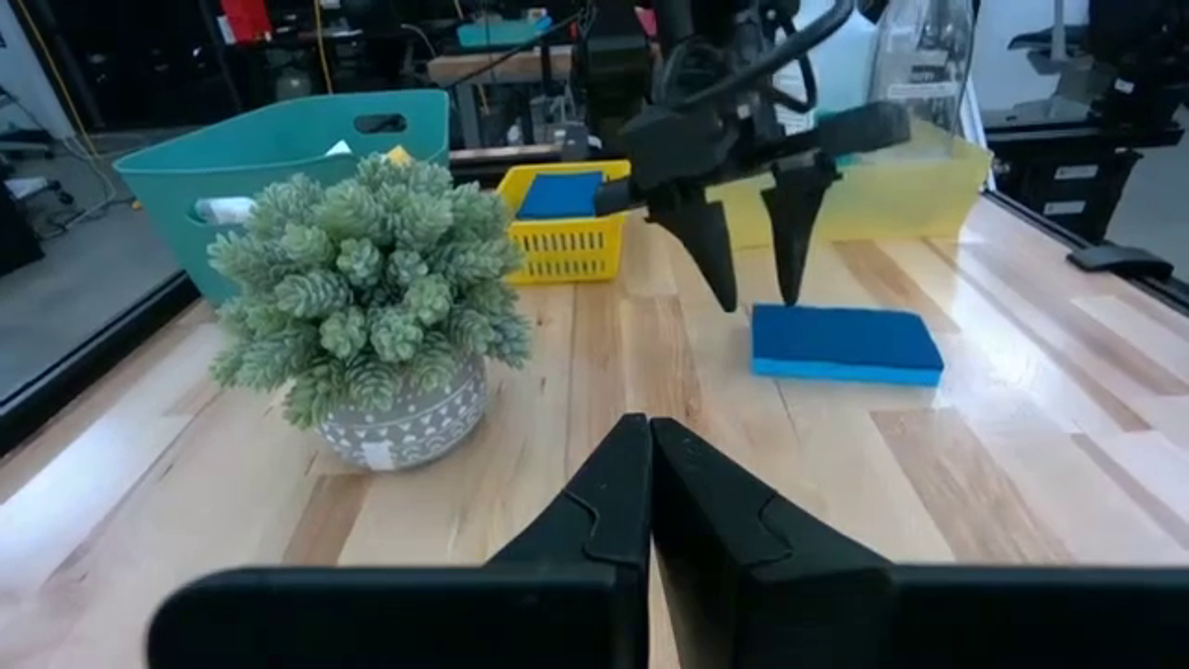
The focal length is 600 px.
[request] Would the right arm have the shorter reach to the blue sponge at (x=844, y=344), if arms stood at the photo's left and right edges?
[reply] yes
[request] Suppose the blue sponge gets bumped leftward in the photo. Does that move it toward the centre?
[reply] yes
[request] Suppose a robot drags the bin at (x=266, y=145) a little to the left. Relative to the image, is that away from the centre or toward the centre?
[reply] away from the centre
